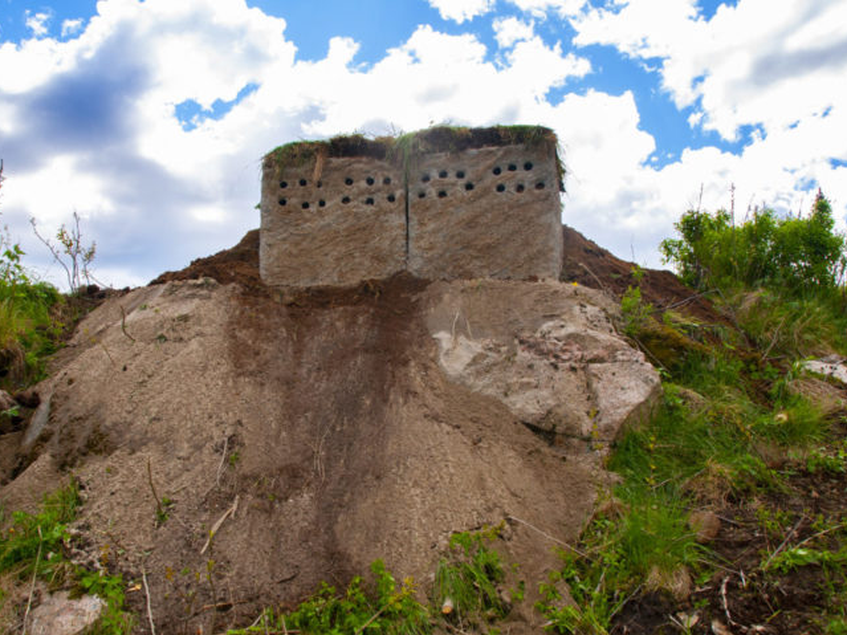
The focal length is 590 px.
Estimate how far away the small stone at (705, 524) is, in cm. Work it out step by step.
Edges: (704, 509), (704, 543)
Real span ≈ 22.4 cm
Apparent span = 543 - 509 = 34 px
Depth = focal length * real span / apparent span = 590 * 22.4 / 34 = 388.7 cm
